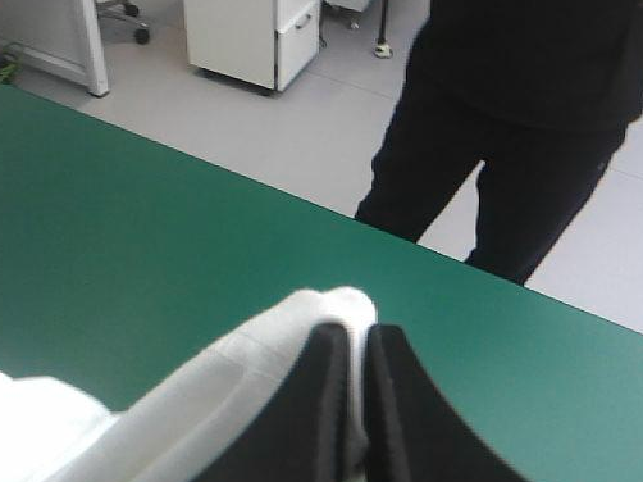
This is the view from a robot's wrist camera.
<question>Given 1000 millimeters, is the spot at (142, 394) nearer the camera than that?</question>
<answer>yes</answer>
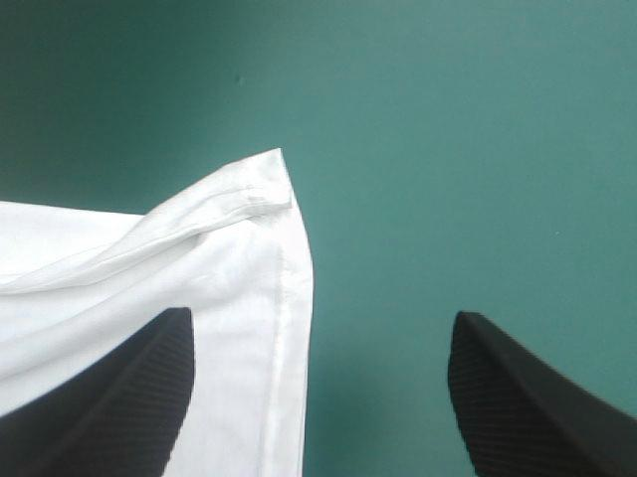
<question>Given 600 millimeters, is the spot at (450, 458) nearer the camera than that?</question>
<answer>yes</answer>
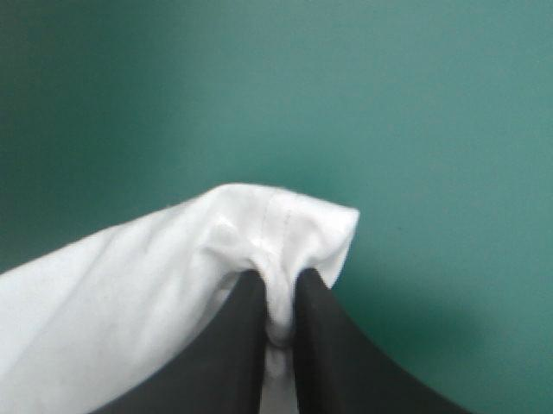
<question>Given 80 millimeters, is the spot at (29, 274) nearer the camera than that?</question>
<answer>no</answer>
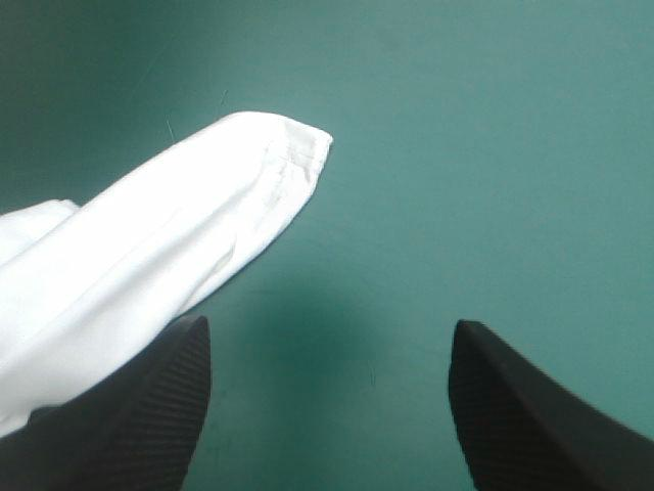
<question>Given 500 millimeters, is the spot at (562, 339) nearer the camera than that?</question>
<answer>yes</answer>
